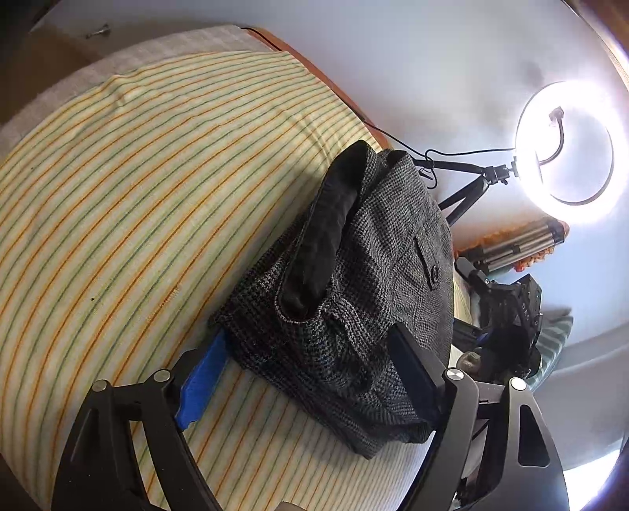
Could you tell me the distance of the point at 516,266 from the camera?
0.427 m

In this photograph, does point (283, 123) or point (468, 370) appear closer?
point (283, 123)

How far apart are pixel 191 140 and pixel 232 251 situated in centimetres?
8.0

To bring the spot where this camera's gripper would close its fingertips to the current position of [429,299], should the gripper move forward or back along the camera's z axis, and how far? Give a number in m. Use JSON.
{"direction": "forward", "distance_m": 0.058}

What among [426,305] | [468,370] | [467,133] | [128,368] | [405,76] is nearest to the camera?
[128,368]

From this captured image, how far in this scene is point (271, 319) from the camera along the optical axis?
4.19 inches

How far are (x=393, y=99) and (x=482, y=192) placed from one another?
220 mm

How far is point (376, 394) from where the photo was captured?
11.5 centimetres

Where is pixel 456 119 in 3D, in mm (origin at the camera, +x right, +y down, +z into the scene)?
(260, -253, 317)

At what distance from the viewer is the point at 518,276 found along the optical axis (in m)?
0.529

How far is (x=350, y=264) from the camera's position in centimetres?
13.2

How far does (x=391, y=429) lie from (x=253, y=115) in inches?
10.65

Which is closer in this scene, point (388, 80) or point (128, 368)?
point (128, 368)

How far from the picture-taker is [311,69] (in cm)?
30.2

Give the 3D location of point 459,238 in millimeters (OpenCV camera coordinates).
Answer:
(368, -58, 515)

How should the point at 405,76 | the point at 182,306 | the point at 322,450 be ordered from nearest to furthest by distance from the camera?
the point at 182,306 → the point at 322,450 → the point at 405,76

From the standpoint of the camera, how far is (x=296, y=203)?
17.7 centimetres

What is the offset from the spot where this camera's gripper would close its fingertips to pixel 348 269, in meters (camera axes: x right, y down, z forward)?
(0.021, -0.030, 0.001)

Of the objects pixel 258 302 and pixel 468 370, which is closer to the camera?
pixel 258 302

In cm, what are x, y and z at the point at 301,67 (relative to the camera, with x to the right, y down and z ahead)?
(-1.2, -27.2, 25.7)

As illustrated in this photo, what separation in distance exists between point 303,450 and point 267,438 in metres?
0.030

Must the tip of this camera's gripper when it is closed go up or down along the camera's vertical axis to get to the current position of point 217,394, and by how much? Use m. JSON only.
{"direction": "down", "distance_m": 0.032}

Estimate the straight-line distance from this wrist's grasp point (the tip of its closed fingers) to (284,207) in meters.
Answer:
0.085

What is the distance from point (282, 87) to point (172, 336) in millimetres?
256

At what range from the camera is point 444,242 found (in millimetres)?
238

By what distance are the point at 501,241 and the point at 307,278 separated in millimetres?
564

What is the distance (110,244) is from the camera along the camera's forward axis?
0.086 meters
